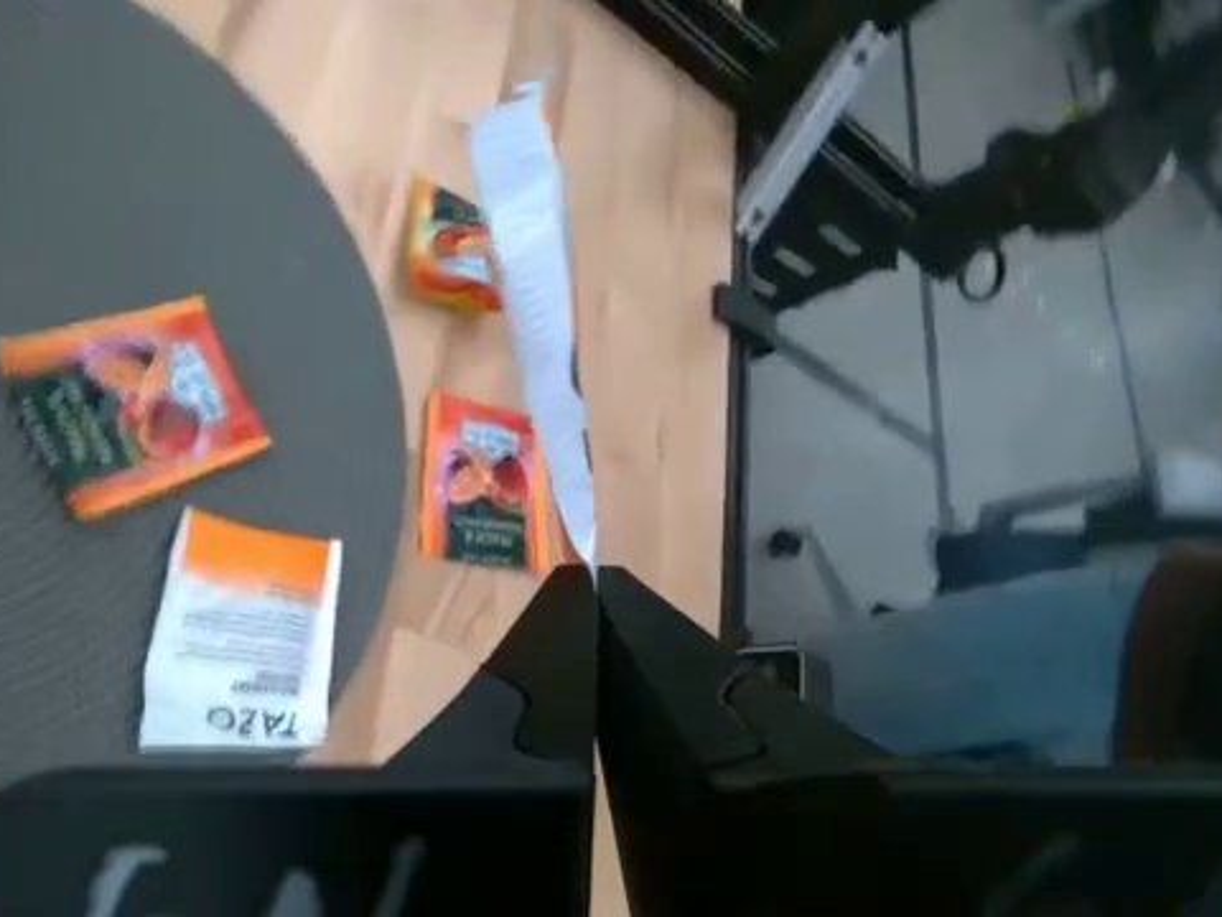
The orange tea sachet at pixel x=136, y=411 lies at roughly 293 mm from the camera.
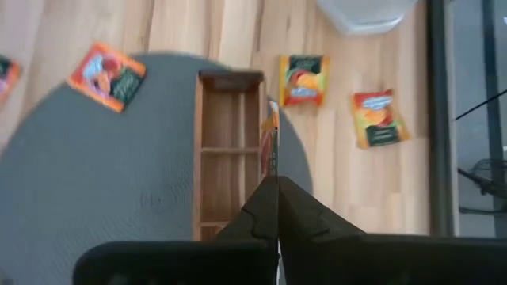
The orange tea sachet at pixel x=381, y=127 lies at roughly 339 mm from the camera.
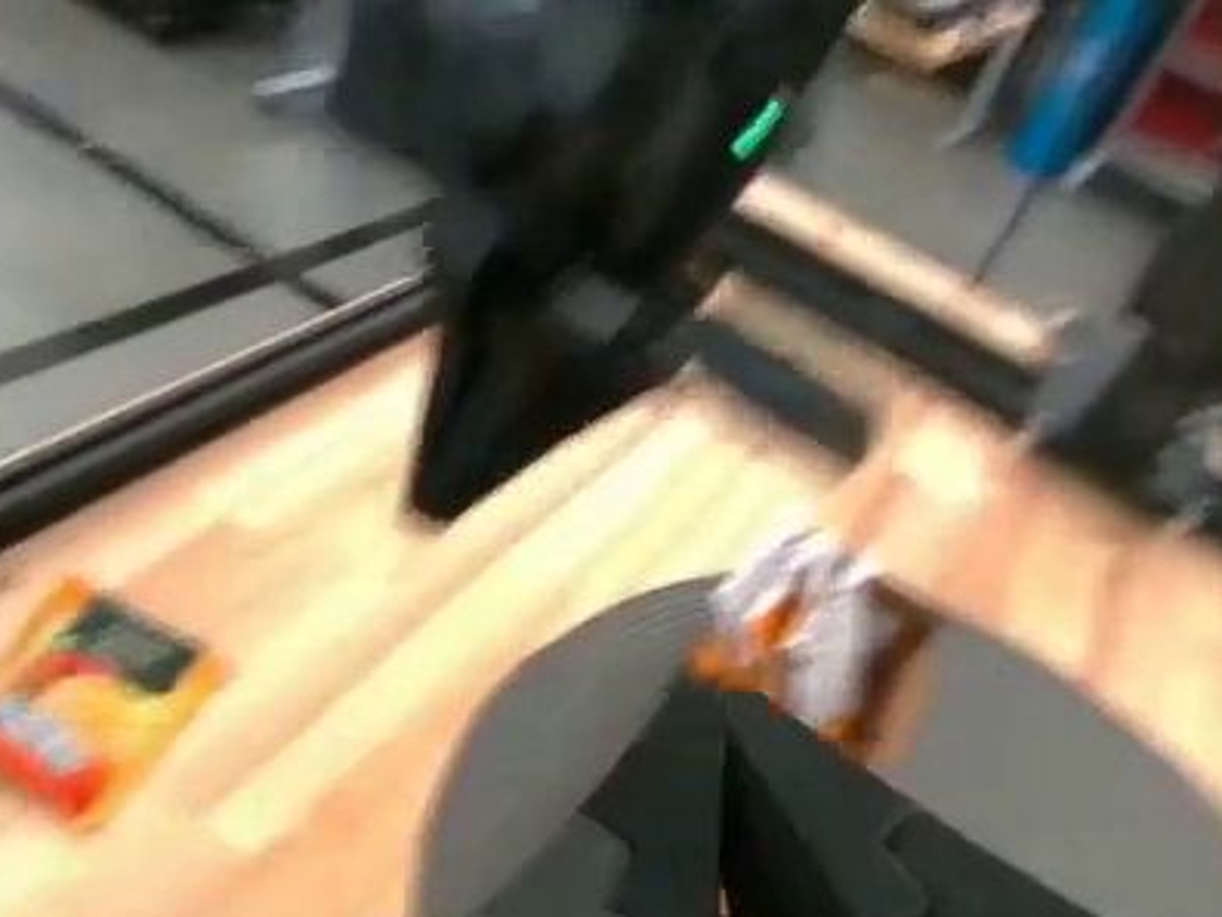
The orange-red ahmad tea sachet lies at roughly 334 mm from the camera.
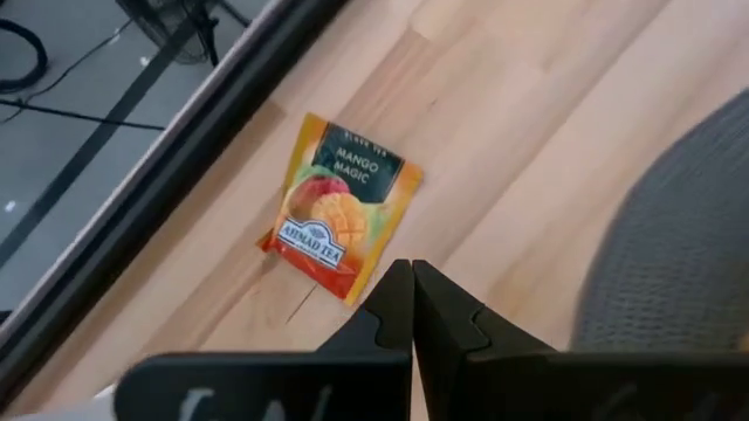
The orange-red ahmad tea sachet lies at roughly 189 mm from the camera.
